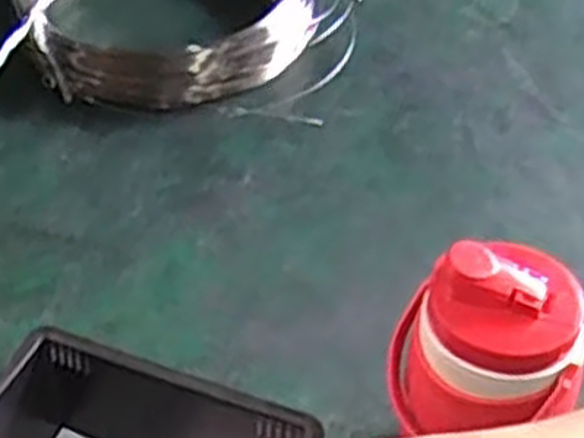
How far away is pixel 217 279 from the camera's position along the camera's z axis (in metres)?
1.01

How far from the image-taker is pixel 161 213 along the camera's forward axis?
1.09 metres

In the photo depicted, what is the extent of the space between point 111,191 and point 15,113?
0.18 m

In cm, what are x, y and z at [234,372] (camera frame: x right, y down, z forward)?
(-5.2, 14.1, 93.9)

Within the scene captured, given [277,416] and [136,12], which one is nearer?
[277,416]

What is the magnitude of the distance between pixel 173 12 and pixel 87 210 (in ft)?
1.40

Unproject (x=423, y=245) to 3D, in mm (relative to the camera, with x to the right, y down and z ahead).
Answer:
(140, 28, 1091)

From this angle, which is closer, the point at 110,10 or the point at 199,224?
the point at 199,224

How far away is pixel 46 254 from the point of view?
3.493 feet

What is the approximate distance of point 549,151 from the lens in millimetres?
1182

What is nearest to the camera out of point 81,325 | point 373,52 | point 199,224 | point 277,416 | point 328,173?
point 277,416

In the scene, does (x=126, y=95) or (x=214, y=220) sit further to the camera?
(x=126, y=95)

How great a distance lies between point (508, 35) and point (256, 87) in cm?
37.3

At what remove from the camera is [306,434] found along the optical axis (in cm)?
74.8

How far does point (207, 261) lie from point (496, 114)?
16.62 inches

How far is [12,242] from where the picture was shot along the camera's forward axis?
1106 mm

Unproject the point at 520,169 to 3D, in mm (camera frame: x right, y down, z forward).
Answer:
(260, -57, 1168)

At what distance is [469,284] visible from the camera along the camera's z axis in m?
0.71

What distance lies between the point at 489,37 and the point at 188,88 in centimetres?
42.5

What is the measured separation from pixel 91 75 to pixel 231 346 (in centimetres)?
43.1

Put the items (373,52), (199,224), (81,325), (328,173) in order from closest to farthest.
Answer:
1. (81,325)
2. (199,224)
3. (328,173)
4. (373,52)

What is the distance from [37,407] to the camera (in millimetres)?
854

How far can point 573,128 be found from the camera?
1.21m
